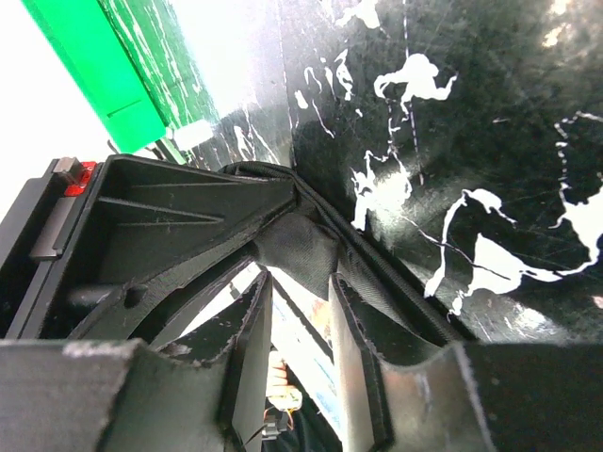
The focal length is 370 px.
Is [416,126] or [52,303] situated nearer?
[416,126]

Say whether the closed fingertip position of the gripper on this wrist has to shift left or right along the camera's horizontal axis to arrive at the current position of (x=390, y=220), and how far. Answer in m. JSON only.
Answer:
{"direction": "right", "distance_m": 0.029}

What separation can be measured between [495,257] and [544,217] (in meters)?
0.019

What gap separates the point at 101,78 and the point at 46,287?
346mm

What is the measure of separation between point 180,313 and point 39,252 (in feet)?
0.182

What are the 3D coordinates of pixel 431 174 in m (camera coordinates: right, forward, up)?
(0.031, 0.090, 0.014)

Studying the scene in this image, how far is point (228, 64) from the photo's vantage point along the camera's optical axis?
0.537 feet

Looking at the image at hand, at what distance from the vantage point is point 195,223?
149 millimetres

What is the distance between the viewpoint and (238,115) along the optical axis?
19.0 cm

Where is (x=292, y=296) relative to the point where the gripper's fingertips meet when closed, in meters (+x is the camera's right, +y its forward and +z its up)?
(-0.010, 0.197, -0.043)

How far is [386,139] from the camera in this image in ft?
0.320

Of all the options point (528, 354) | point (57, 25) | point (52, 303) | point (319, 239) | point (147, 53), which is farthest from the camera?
point (57, 25)

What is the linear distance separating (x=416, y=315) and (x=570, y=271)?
66mm

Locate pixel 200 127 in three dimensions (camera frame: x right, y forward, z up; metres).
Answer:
(-0.081, 0.285, 0.079)

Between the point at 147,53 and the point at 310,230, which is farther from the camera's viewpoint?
the point at 147,53

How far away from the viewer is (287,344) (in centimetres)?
59.0

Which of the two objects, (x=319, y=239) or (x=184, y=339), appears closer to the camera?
(x=184, y=339)

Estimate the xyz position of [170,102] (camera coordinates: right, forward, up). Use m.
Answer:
(-0.124, 0.337, 0.117)

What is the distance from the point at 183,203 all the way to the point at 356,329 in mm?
99

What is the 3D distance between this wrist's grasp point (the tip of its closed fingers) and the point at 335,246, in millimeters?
19

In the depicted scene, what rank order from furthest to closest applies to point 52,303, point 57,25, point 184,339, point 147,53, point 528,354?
point 57,25 → point 147,53 → point 52,303 → point 184,339 → point 528,354

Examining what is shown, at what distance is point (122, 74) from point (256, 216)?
13.50 inches

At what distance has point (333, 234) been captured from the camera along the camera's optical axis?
0.154 meters

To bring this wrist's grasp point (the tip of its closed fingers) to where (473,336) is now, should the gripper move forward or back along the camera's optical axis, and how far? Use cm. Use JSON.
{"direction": "back", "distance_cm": 3.5}

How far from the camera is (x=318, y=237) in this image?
153 millimetres

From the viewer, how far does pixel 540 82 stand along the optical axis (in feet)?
0.187

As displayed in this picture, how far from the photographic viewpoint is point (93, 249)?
135 millimetres
